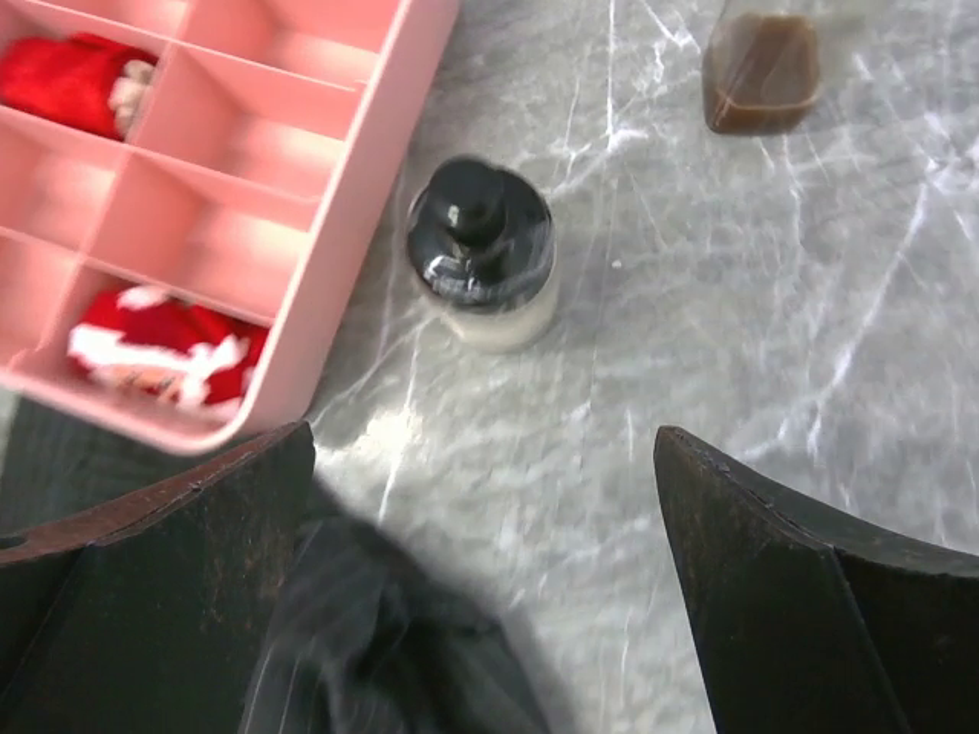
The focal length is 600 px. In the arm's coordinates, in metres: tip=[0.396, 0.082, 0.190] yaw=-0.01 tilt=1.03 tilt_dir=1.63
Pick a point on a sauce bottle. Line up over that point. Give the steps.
Sauce bottle: pixel (481, 225)
Where the gripper would land: (530, 449)
Error right in the picture: about -0.007 m
Error up in the picture: about 0.073 m
Picture right, in the arm's axes = (cos(yaw), sin(yaw)) = (cos(-0.01), sin(-0.01)) = (1.000, -0.010)
Picture up, in the arm's axes = (-sin(yaw), cos(yaw)) = (0.010, 1.000)
Move = error right * picture right + error up * picture up = -0.007 * (1.000, -0.010) + 0.073 * (0.010, 1.000) = (-0.006, 0.073) m
Target = tip + move = (0.396, 0.082) + (-0.006, 0.073) = (0.390, 0.155) m
Length of the move = sqrt((-0.006)^2 + 0.073^2) = 0.073 m
Lined up before moving (within 0.02 m)? 0.073 >= 0.02, so no
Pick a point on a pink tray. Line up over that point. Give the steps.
Pink tray: pixel (242, 194)
Where the gripper would land: (530, 449)
Error right in the picture: about -0.141 m
Error up in the picture: about 0.126 m
Picture right, in the arm's axes = (cos(yaw), sin(yaw)) = (cos(-0.01), sin(-0.01)) = (1.000, -0.010)
Picture up, in the arm's axes = (-sin(yaw), cos(yaw)) = (0.010, 1.000)
Move = error right * picture right + error up * picture up = -0.141 * (1.000, -0.010) + 0.126 * (0.010, 1.000) = (-0.140, 0.127) m
Target = tip + move = (0.396, 0.082) + (-0.140, 0.127) = (0.256, 0.209) m
Length of the move = sqrt((-0.140)^2 + 0.127^2) = 0.189 m
Lined up before moving (within 0.02 m)? 0.189 >= 0.02, so no
